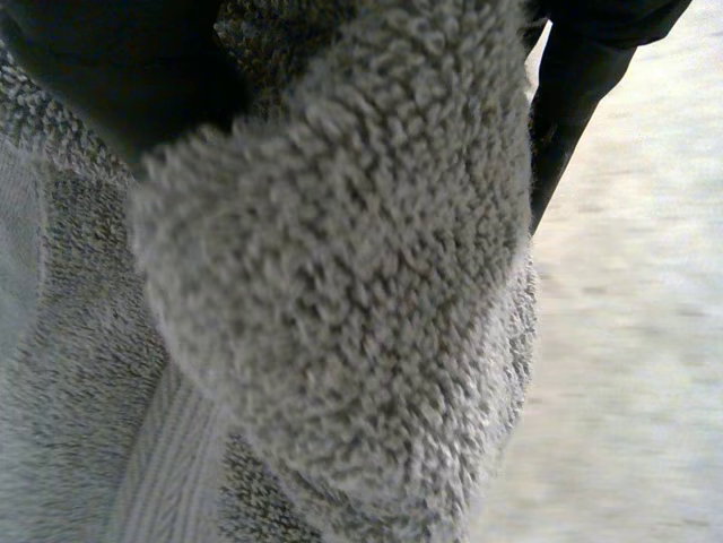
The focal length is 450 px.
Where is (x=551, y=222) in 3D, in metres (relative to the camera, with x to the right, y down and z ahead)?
(0.247, -0.058, 0.564)

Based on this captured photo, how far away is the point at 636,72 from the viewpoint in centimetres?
64.4

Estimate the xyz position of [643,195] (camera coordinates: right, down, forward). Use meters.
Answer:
(0.368, -0.094, 0.569)

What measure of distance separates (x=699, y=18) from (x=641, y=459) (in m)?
0.656

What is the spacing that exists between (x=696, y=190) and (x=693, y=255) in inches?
3.68

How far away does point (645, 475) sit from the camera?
450 mm

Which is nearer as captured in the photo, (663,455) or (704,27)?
(663,455)

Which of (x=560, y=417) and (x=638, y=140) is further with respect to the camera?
(x=638, y=140)

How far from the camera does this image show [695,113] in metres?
0.609

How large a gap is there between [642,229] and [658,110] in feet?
0.637

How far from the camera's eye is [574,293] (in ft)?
1.730

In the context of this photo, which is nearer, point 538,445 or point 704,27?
point 538,445

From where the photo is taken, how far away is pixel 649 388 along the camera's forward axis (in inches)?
18.95

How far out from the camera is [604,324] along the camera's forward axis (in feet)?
1.676

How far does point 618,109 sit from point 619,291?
0.275 metres

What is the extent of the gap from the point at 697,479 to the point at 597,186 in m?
0.348

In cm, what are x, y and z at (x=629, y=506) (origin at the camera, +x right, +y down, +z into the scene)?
(27.2, 23.9, 44.1)

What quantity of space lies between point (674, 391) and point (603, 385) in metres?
0.074

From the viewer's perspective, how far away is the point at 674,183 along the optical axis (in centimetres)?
57.1

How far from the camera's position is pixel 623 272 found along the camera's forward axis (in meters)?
0.533

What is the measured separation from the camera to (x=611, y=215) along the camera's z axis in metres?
0.561
